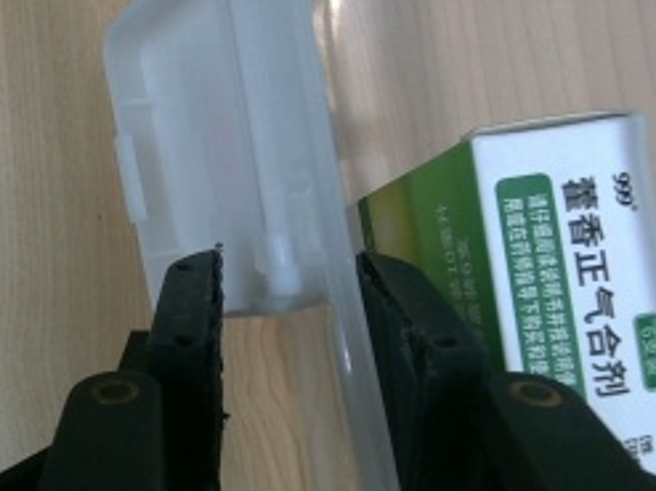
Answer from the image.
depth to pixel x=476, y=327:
0.086 metres
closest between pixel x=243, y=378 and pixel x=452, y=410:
pixel x=452, y=410
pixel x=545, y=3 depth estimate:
0.205 metres
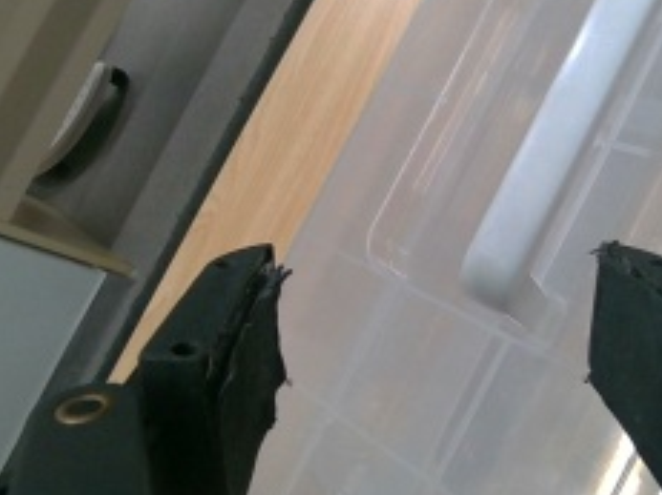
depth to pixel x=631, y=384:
0.089 metres
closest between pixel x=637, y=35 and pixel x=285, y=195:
pixel x=637, y=35
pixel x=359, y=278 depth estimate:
0.305 metres
